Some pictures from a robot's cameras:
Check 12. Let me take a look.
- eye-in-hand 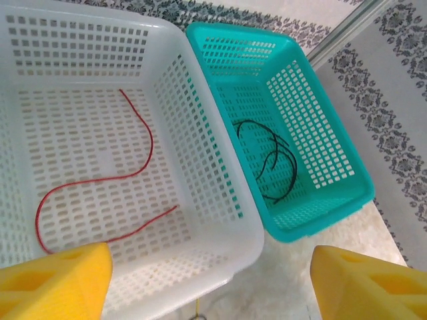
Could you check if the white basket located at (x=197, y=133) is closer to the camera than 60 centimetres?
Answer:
yes
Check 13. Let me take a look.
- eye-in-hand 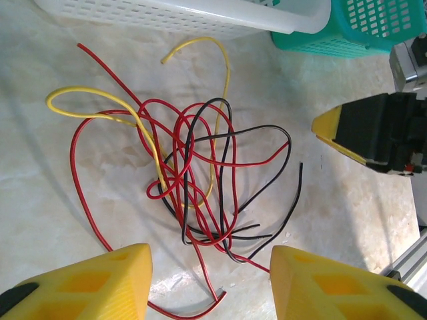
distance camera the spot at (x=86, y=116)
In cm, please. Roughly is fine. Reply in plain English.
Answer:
It's roughly 21 centimetres from the lens.
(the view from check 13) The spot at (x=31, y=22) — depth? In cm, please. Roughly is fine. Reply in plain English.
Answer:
It's about 20 centimetres away.
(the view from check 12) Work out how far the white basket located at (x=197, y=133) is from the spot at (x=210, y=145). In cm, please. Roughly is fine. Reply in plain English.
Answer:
Roughly 3 centimetres in a straight line.
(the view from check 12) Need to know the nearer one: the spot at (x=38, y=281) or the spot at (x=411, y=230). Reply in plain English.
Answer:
The spot at (x=38, y=281) is the nearer one.
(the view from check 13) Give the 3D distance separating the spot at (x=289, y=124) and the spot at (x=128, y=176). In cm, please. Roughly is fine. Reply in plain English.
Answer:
roughly 23 centimetres
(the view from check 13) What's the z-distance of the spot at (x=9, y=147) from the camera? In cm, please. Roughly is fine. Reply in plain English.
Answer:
Roughly 18 centimetres from the viewpoint.
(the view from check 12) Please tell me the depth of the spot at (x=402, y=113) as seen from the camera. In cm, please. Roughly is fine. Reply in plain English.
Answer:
The spot at (x=402, y=113) sits about 59 centimetres away.
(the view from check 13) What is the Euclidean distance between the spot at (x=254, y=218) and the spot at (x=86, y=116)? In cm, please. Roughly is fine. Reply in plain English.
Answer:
The distance is about 21 centimetres.
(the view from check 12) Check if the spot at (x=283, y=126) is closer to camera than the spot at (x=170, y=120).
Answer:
no
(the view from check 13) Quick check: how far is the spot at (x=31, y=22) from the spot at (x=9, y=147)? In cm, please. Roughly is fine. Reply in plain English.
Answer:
Estimated: 10 centimetres.
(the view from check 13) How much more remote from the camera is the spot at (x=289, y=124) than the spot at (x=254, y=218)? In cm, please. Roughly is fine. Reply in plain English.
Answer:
Roughly 5 centimetres farther from the camera.
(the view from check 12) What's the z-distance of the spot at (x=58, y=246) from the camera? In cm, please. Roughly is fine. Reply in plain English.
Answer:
Around 29 centimetres.
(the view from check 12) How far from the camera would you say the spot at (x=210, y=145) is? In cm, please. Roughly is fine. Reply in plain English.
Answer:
The camera is 35 centimetres from the spot at (x=210, y=145).
